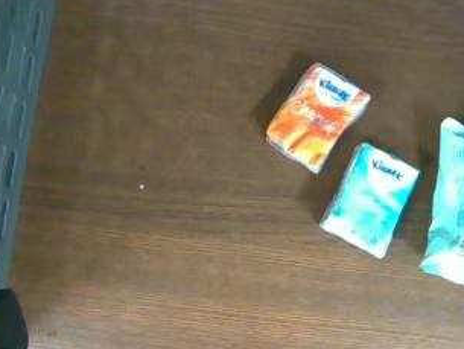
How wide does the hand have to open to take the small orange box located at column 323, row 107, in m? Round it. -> 0.05
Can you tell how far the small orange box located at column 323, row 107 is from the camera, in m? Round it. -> 0.40
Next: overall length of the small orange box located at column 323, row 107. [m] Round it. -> 0.08
